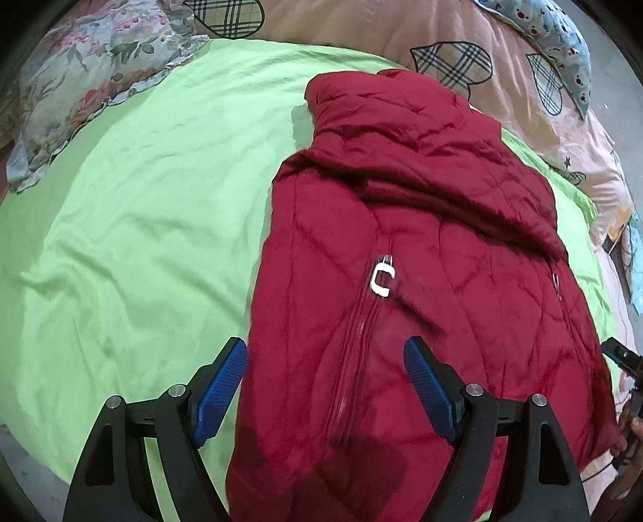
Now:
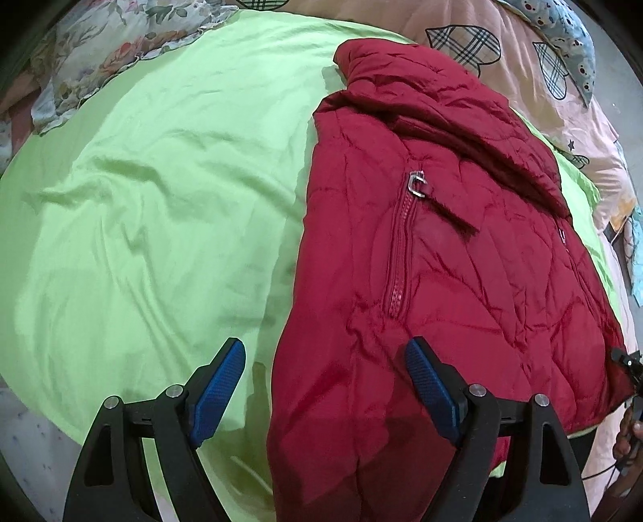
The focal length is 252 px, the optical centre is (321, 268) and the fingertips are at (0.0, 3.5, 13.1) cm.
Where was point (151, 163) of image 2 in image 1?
[107, 261]
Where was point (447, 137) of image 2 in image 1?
[425, 200]
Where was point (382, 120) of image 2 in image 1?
[349, 185]
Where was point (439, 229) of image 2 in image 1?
[402, 331]
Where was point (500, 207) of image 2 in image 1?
[484, 273]
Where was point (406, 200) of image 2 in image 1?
[366, 303]
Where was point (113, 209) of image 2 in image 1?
[81, 309]
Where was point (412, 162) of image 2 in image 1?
[382, 240]
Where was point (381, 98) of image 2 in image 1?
[348, 160]
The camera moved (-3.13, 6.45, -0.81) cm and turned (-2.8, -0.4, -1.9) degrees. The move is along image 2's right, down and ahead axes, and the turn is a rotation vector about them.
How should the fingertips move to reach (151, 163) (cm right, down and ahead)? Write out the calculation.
Match in image 1: (107, 261)
Lens distortion: too large to triangulate
Depth ≈ 16.6 cm
Right of the camera ≈ -14.7 cm
Down from the camera ≈ -9.0 cm
From the fingertips = (right, down, depth) − fingertips = (-14.7, -9.0, 16.6) − (0.0, 3.5, 13.1) = (-14.7, -12.5, 3.5) cm
Between the fingers? no
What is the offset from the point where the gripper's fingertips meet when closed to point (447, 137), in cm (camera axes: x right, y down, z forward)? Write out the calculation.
Match in image 1: (425, 200)
Lens distortion: too large to triangulate
Depth ≈ 20.2 cm
Right of the camera ≈ 12.4 cm
Down from the camera ≈ -13.0 cm
From the fingertips = (right, down, depth) − fingertips = (12.4, -13.0, 20.2) − (0.0, 3.5, 13.1) = (12.4, -16.5, 7.1) cm
Between the fingers? no
